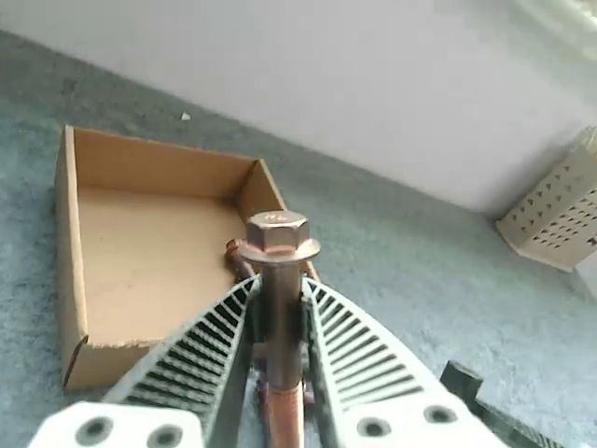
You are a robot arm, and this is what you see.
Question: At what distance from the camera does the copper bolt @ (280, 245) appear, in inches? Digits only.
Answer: 4.2

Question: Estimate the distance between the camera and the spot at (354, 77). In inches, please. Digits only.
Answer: 18.4

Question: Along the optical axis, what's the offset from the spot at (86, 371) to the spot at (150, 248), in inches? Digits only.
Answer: 3.7

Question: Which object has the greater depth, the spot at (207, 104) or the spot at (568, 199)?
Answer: spot at (568, 199)

